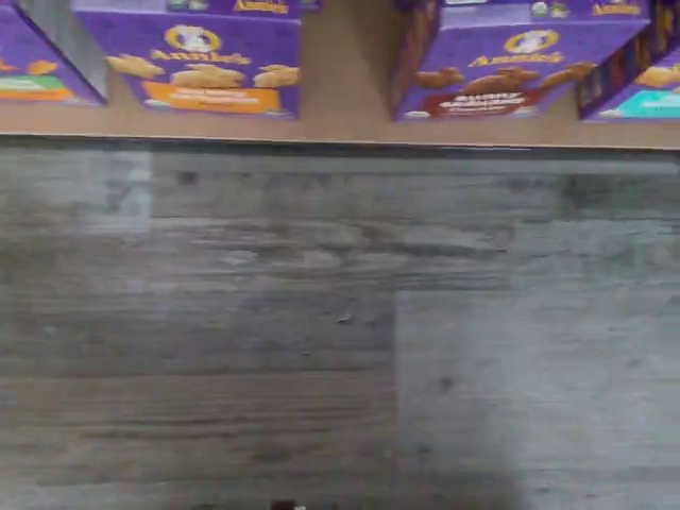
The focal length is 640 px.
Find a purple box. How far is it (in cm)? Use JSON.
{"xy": [475, 57], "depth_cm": 45.4}
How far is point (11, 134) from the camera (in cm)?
57.3
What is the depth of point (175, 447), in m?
0.628
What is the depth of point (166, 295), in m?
0.638
